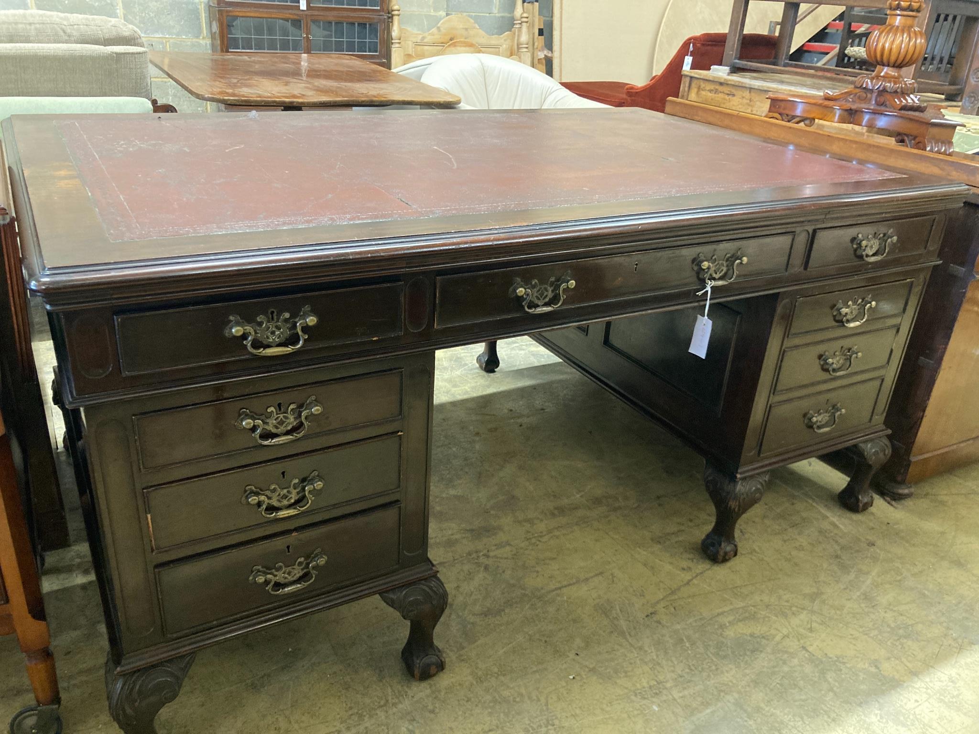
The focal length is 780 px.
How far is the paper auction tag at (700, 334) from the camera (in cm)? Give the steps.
Endpoints: (705, 315), (696, 355)
Real span ≈ 7.7 cm
Apparent span = √((705 − 696)² + (355 − 315)²) = 41 px
Distance = focal length × real span / apparent span = 780 × 7.7 / 41 = 146.5 cm
